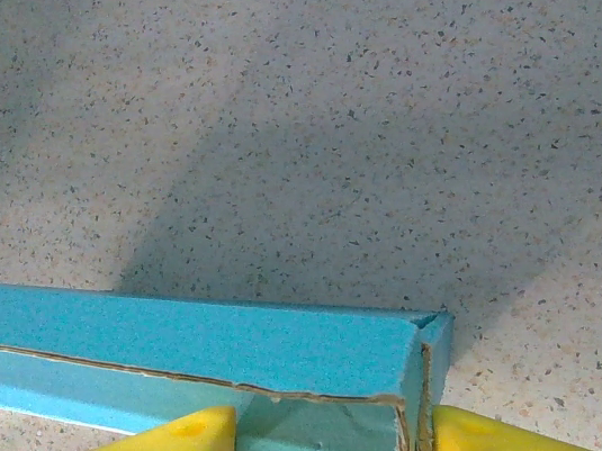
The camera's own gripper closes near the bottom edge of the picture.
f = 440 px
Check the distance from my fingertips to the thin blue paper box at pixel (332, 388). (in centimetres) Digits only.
2.3

